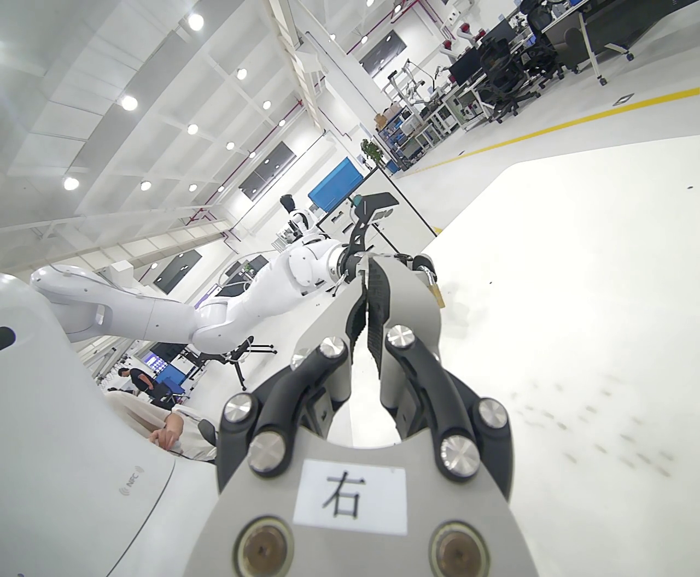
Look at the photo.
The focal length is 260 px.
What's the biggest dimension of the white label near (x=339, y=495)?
~2.2 cm
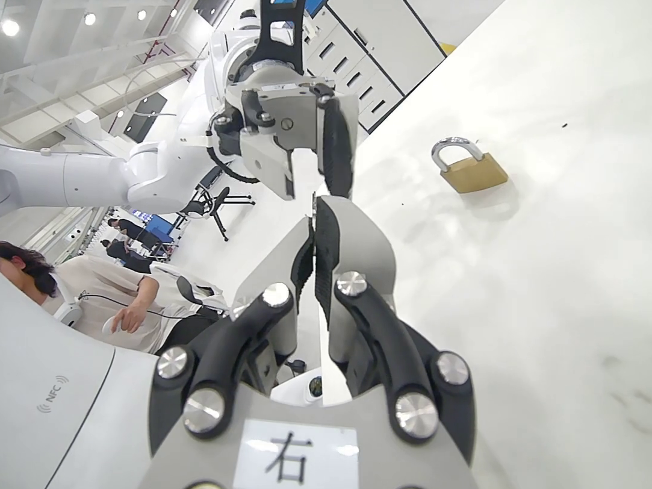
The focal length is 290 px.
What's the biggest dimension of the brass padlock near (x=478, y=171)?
~5.9 cm
